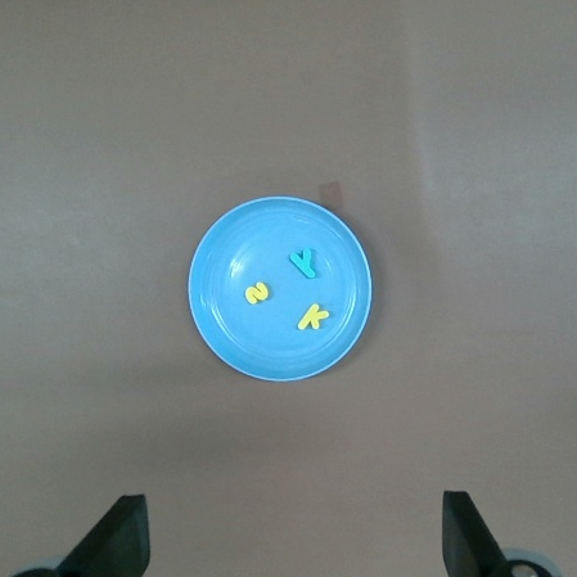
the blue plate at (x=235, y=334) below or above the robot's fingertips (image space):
above
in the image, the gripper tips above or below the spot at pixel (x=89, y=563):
above
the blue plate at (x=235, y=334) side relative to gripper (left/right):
left
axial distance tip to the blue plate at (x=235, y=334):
40 cm
